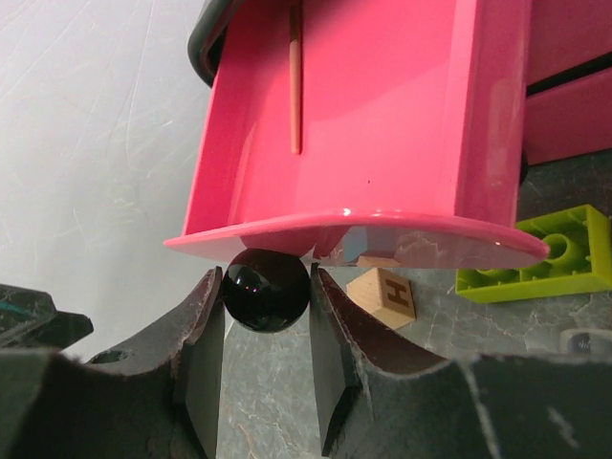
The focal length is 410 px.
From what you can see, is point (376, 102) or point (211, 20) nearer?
point (376, 102)

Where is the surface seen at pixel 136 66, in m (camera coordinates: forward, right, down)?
(0.451, -0.192, -0.184)

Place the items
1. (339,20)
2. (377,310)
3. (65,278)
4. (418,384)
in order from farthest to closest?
(65,278)
(377,310)
(339,20)
(418,384)

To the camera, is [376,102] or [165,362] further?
[376,102]

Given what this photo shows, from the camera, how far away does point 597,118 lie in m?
0.179

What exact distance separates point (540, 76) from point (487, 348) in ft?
0.429

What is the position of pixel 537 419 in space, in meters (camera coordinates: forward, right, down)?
(0.032, 0.017, 0.014)

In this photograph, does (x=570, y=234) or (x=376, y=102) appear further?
(x=570, y=234)

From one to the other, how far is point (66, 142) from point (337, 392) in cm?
46.8

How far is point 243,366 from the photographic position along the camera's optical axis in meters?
0.427

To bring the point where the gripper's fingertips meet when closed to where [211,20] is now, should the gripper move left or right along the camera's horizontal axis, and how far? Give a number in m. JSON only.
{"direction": "left", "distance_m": 0.030}

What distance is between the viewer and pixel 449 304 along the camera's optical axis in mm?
246

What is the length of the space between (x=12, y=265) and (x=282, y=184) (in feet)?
1.391

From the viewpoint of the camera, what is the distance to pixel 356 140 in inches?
6.26

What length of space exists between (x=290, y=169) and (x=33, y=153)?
0.383m

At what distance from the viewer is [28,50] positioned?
406 millimetres

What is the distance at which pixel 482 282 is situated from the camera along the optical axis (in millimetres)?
210

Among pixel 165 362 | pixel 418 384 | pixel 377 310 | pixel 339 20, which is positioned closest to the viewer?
pixel 418 384

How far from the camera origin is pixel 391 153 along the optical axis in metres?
0.141

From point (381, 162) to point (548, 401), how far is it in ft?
0.385

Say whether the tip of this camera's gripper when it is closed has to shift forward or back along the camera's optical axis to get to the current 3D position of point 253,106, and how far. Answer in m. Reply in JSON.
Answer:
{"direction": "forward", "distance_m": 0.080}

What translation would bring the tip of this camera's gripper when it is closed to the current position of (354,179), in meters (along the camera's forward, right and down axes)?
(0.007, 0.031, -0.036)

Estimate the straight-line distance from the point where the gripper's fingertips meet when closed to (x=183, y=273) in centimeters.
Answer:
42.1

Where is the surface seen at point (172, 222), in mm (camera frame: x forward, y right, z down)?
(517, -171, -9)

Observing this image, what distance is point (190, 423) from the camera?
80 millimetres

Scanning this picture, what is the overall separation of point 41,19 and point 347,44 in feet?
1.302

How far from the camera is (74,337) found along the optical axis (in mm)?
259
